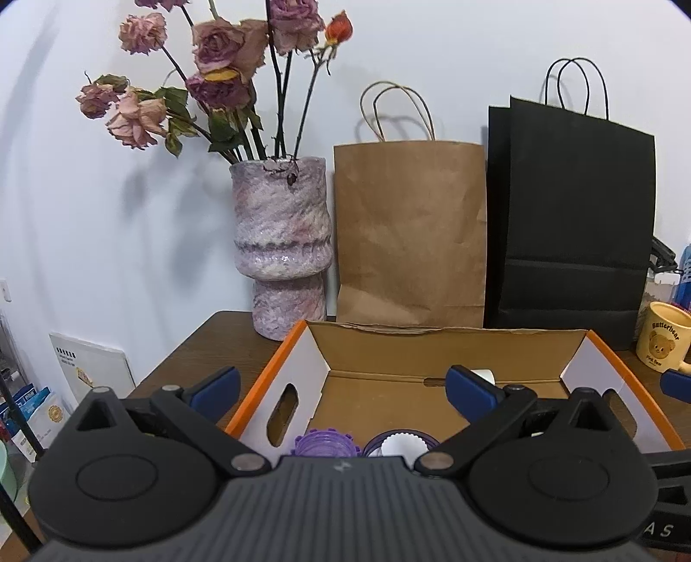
Can you tell how far the purple ridged lid at (x=326, y=443) is from the camera in mm? Leave out the unit.
236
What's the camera's distance to the brown paper bag at (x=410, y=234) in mm? Leave out the unit.
409
Compared with the spot at (x=367, y=175), is the open cardboard box at (x=277, y=372) closer to the camera? (yes/no)
Yes
At what distance from the camera does the black paper bag at (x=570, y=225) appear in mm? Leave out the unit.
327
From where this photo was taken, how far away is the spot at (x=451, y=79) in mm? Leave out the unit.
382
What's the z-distance of the spot at (x=423, y=153) from the camera in mm? Leave out the unit.
382
I need to know which of the spot at (x=138, y=421) and the spot at (x=553, y=67) is farther from the camera.
spot at (x=553, y=67)
Of the spot at (x=592, y=423) and the spot at (x=609, y=397), which has the smaller depth?
spot at (x=592, y=423)
